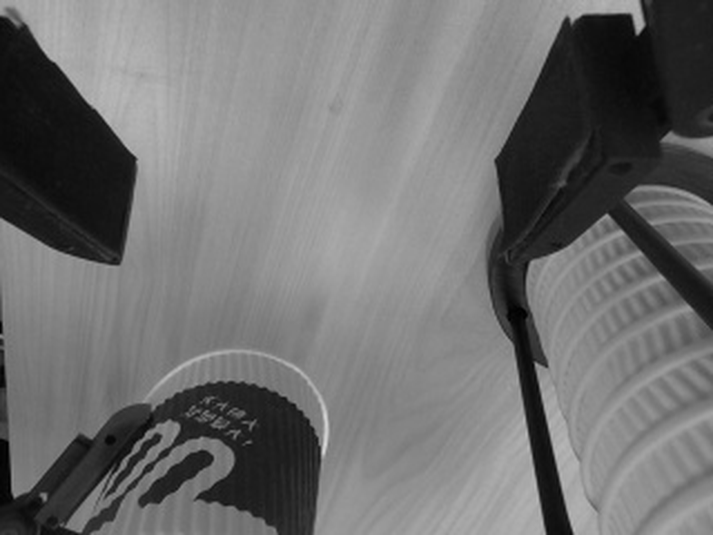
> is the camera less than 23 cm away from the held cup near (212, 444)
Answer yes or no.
yes
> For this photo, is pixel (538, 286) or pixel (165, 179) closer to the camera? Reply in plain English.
Looking at pixel (538, 286) and pixel (165, 179), what sits nearer the lens is pixel (538, 286).
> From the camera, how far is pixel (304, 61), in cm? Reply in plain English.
The estimated depth of pixel (304, 61) from the camera is 18.8 cm.
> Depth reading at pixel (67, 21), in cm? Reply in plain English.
Pixel (67, 21) sits 19.5 cm from the camera.
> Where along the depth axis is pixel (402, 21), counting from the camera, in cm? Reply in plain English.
The distance from the camera to pixel (402, 21) is 17.6 cm.
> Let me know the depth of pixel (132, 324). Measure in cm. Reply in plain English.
The distance from the camera to pixel (132, 324) comes out to 27.4 cm.
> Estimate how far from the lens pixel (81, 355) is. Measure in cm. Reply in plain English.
Along the camera's viewing axis, pixel (81, 355) is 29.5 cm out.
